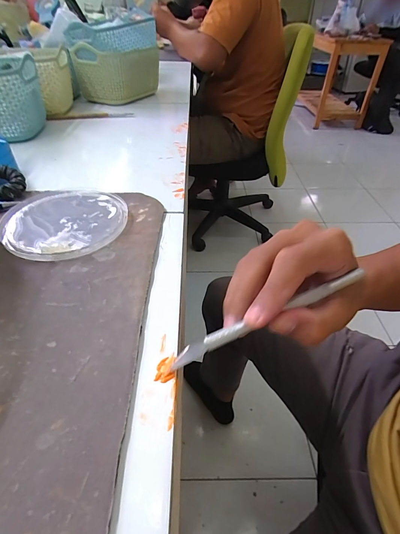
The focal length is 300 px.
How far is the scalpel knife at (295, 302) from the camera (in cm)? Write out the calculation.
Edge pixels: (173, 362), (363, 269)
True size parallel to the image plane ~ 12.7 cm
Size in the image = sqrt((363 - 173)**2 + (362 - 269)**2) = 212 px
Distance from the camera = focal length * true size / size in the image = 300 * 12.7 / 212 = 18.0 cm
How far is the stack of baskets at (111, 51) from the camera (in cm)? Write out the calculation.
Edge pixels: (132, 11), (132, 102)
True size parallel to the image plane ~ 17.6 cm
Size in the image = 102 - 11 = 91 px
Distance from the camera = focal length * true size / size in the image = 300 * 17.6 / 91 = 58.0 cm
